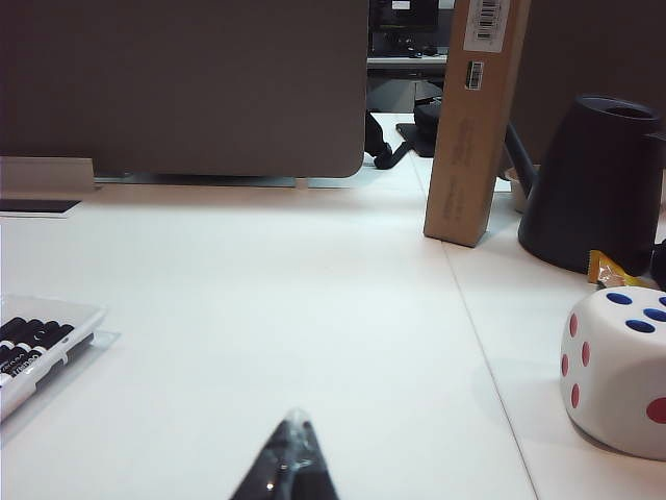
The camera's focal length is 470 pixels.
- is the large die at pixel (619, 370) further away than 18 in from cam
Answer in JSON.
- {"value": false}
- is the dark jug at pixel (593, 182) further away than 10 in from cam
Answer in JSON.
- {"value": true}
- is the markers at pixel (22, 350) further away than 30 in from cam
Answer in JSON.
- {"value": false}
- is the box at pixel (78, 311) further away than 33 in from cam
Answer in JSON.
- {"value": false}
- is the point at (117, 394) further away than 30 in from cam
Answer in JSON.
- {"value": false}
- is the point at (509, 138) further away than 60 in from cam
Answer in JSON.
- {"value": false}
